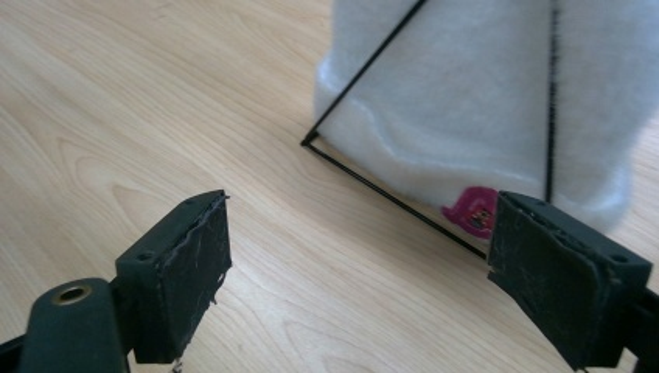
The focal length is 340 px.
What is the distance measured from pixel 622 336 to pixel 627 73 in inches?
4.12

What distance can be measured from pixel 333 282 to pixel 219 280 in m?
0.119

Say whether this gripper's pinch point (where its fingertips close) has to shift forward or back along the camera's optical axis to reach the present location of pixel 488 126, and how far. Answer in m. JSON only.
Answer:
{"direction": "forward", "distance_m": 0.057}

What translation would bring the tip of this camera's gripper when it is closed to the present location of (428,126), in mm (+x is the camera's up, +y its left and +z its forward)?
(39, -46, 74)

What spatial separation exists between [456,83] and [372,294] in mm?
125

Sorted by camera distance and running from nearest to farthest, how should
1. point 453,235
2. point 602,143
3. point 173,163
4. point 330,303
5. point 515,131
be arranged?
point 602,143 → point 515,131 → point 330,303 → point 453,235 → point 173,163

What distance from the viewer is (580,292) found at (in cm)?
6.5

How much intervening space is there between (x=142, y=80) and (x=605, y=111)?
1.121ft

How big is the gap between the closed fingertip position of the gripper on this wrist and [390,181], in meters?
0.114

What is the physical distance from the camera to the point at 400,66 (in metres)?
0.177

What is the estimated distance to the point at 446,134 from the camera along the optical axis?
0.598ft

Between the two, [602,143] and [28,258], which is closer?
[602,143]

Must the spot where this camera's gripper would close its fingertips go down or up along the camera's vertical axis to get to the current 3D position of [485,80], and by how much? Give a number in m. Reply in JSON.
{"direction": "up", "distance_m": 0.056}

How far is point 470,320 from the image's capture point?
0.193m

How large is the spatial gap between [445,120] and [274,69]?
210 millimetres

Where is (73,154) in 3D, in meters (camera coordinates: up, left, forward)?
(0.024, 0.191, 0.251)

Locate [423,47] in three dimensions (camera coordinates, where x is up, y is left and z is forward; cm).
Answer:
(6.7, -4.6, 16.3)

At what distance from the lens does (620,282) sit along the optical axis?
0.197ft

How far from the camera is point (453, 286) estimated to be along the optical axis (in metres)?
0.205

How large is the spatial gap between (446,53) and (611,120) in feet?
0.236

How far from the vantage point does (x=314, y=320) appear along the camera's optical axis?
0.617 feet

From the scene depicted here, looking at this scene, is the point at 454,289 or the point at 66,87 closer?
the point at 454,289

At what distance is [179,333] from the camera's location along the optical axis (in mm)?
70

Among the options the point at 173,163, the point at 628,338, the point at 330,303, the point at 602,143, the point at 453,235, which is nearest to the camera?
the point at 628,338

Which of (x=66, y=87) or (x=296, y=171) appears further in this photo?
(x=66, y=87)

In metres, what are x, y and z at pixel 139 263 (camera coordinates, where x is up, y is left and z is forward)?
(-0.014, 0.035, 0.062)

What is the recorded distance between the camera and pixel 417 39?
0.162 meters
